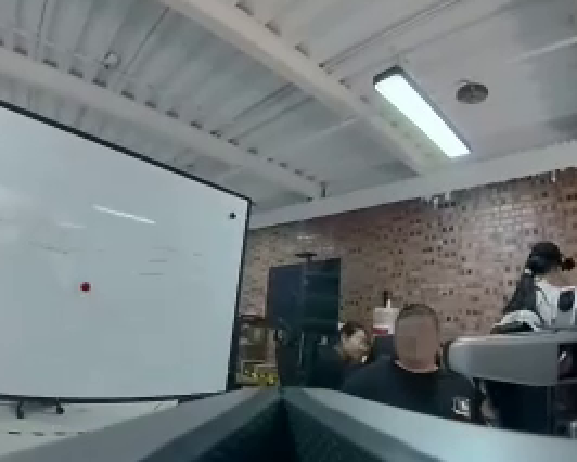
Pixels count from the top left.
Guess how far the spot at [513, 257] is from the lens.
301.6 cm, roughly.
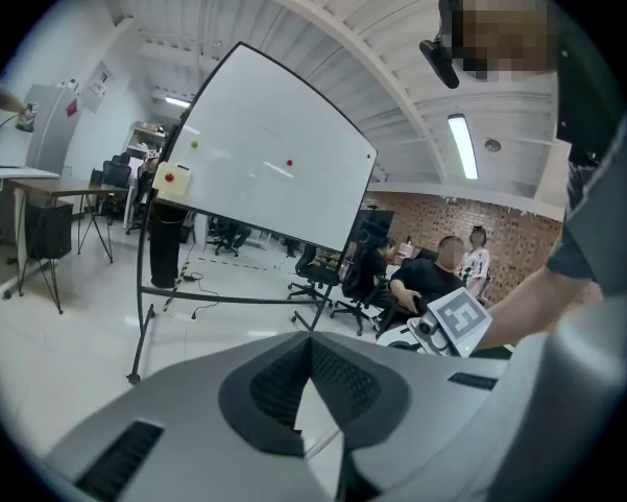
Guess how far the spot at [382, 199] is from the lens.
411.5 cm, roughly.
